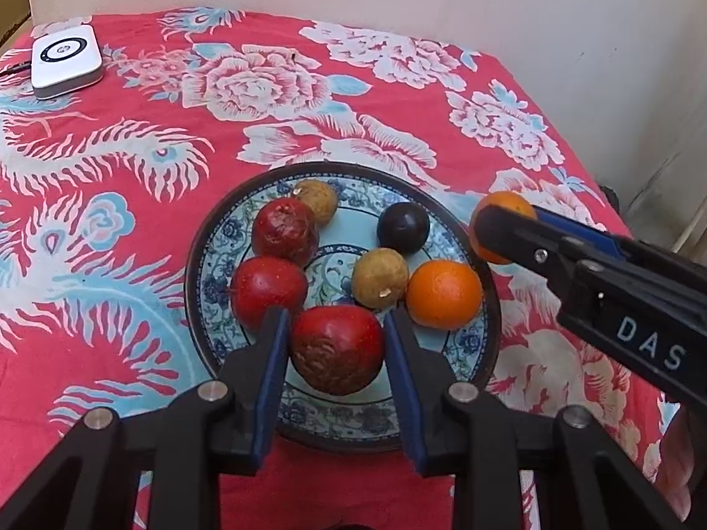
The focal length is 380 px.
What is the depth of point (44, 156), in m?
0.18
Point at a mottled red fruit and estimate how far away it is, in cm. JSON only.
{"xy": [336, 344], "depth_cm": 10.9}
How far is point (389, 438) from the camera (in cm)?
13.0
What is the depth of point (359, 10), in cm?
36.5
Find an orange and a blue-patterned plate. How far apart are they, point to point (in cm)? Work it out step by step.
Orange: at (444, 294), depth ≈ 15.3 cm
Blue-patterned plate: at (354, 423), depth ≈ 13.6 cm
Difference in the image plane ≈ 6.2 cm
Depth difference = 15.3 - 13.6 = 1.7 cm
Straight-line distance = √(difference in the image plane² + depth difference²) = √(6.2² + 1.7²) = 6.4 cm
